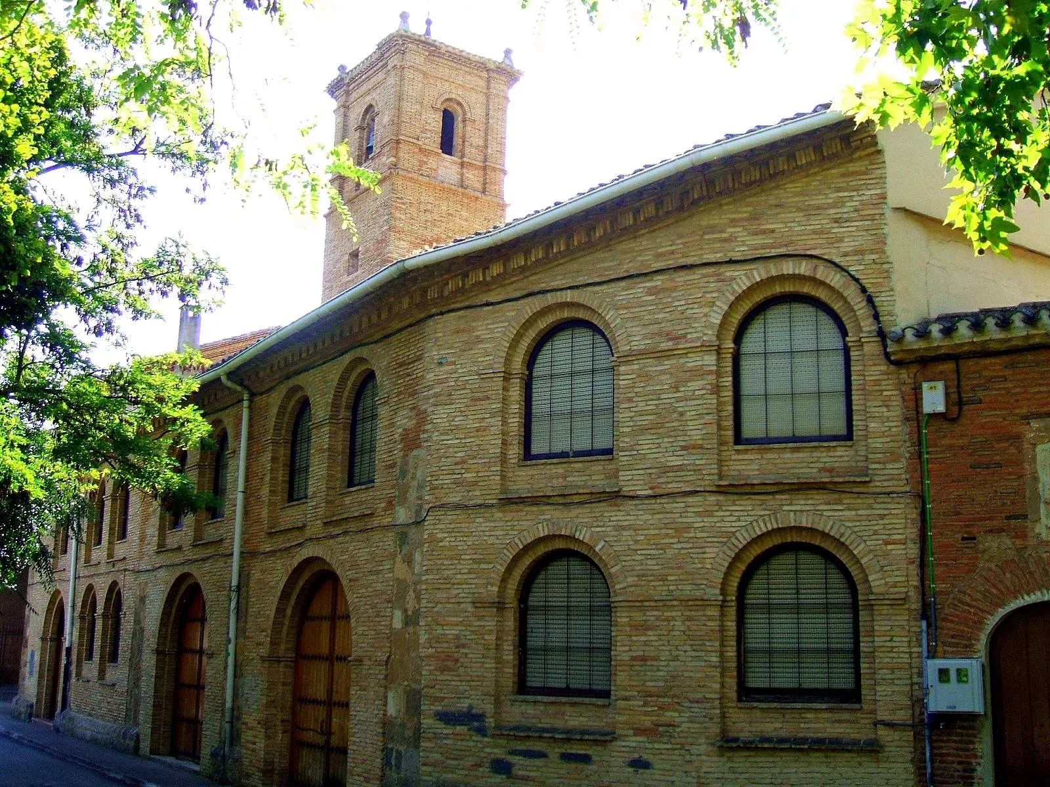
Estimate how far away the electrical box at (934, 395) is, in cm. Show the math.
Edge pixels: (934, 380), (934, 413)
Real span ≈ 31.4 cm
Apparent span = 413 - 380 = 33 px
Focal length ≈ 1220 px
Depth = focal length × real span / apparent span = 1220 × 31.4 / 33 = 1160.8 cm
